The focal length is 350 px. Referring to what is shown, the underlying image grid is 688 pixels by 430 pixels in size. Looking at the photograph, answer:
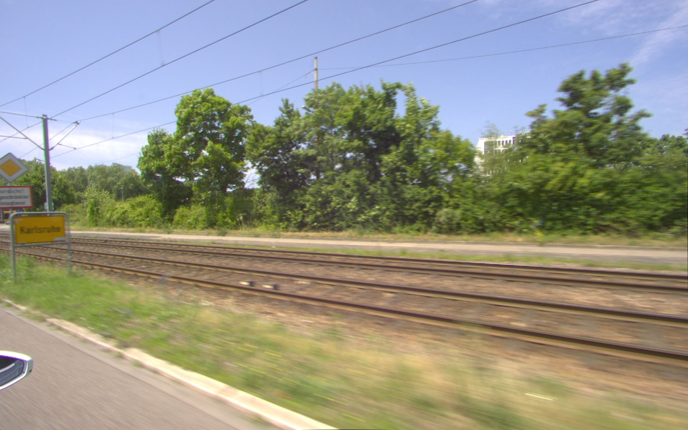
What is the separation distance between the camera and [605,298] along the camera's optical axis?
5.81m

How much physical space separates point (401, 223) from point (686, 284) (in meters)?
13.1

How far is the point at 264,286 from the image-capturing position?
24.4 ft

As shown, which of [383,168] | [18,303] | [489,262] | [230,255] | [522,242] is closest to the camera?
[18,303]

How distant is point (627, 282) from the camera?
23.7ft

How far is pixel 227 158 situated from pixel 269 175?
18.2ft

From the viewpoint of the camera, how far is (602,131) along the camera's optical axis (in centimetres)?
1453

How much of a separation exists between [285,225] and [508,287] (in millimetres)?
18786

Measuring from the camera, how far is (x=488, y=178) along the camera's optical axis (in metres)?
17.3

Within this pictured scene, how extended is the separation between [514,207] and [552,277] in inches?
410

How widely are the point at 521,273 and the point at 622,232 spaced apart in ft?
29.3

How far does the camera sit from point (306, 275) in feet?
29.0

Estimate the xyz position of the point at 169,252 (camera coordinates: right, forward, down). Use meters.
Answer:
(-7.29, 14.64, 1.24)

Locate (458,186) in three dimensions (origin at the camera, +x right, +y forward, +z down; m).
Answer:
(5.62, 17.30, -1.64)

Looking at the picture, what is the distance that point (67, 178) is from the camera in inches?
2345

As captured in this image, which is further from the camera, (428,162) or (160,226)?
(160,226)

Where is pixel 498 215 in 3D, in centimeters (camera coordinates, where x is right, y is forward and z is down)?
(737, 1684, -29)

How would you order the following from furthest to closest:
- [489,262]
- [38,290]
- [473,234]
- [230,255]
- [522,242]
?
1. [473,234]
2. [522,242]
3. [230,255]
4. [489,262]
5. [38,290]

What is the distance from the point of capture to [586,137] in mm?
14648

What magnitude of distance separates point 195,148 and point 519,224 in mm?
23259

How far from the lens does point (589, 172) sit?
1397 cm

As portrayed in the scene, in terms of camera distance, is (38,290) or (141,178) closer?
(38,290)
